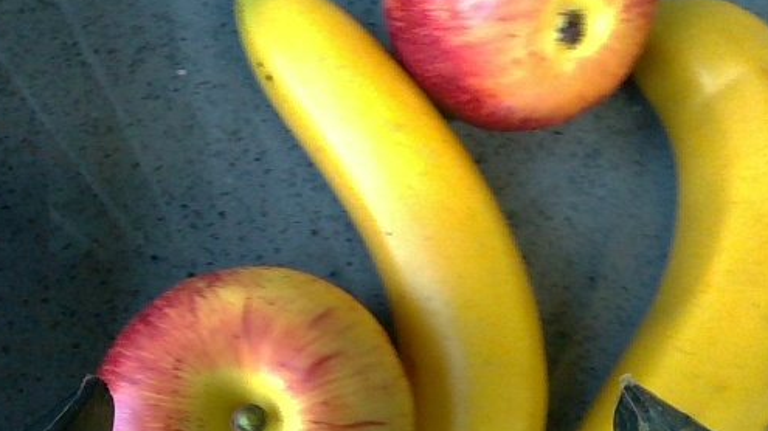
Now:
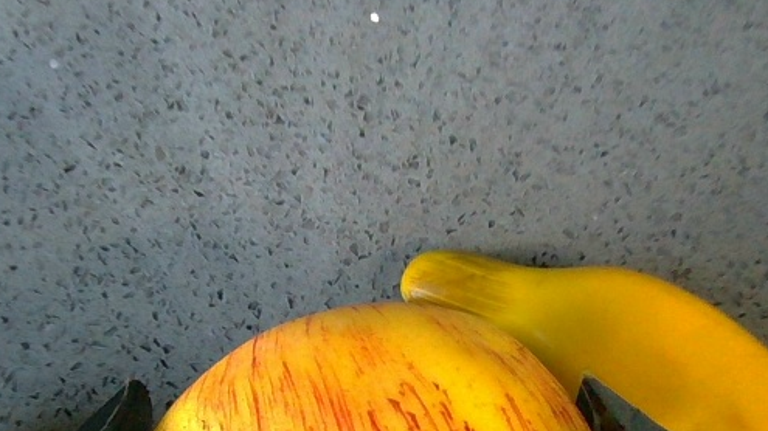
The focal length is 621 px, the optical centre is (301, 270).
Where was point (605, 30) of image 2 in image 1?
out of view
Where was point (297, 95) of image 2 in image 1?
out of view
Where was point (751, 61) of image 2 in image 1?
out of view
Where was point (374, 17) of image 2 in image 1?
out of view
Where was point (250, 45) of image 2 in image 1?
out of view
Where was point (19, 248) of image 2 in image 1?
out of view
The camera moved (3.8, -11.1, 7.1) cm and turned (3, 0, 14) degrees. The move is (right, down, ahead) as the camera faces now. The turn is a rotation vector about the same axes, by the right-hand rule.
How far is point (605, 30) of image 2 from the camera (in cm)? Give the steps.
Match in image 1: out of view, so can't triangulate
Depth ~ 18.6 cm
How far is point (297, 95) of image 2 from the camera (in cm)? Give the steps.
Match in image 1: out of view, so can't triangulate
Depth ~ 17.9 cm
